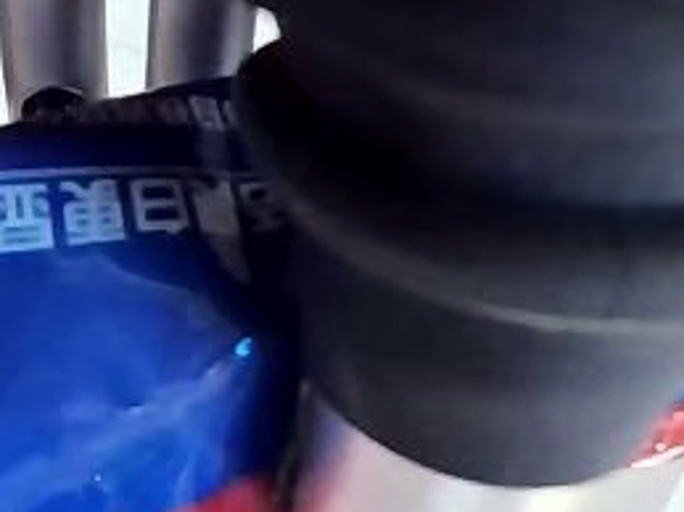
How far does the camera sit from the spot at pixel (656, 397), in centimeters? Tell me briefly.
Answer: The spot at pixel (656, 397) has a depth from the camera of 7.2 cm.
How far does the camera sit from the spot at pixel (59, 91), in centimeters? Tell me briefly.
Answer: The spot at pixel (59, 91) has a depth from the camera of 13.1 cm.
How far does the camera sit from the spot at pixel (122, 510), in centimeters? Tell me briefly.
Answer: The spot at pixel (122, 510) has a depth from the camera of 7.6 cm.
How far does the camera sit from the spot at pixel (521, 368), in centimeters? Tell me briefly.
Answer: The spot at pixel (521, 368) has a depth from the camera of 6.5 cm.
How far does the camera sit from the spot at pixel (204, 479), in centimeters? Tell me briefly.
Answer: The spot at pixel (204, 479) has a depth from the camera of 8.0 cm.
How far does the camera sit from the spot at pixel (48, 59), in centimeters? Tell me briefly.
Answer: The spot at pixel (48, 59) has a depth from the camera of 12.6 cm.
